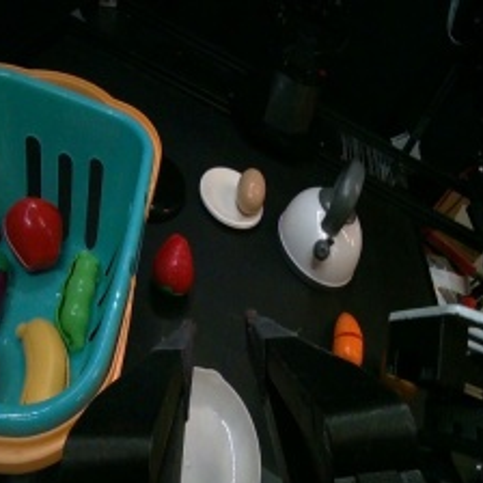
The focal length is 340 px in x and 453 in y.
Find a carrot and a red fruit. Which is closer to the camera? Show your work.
Carrot: pixel (348, 339), depth ~ 41.8 cm
Red fruit: pixel (175, 264), depth ~ 37.8 cm
Depths: 37.8 < 41.8
Answer: red fruit
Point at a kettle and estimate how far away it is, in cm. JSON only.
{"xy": [335, 216], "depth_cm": 46.8}
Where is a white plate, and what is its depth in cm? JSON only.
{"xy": [218, 453], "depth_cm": 31.5}
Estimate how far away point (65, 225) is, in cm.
37.4
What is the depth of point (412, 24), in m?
0.747
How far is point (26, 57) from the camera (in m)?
0.556
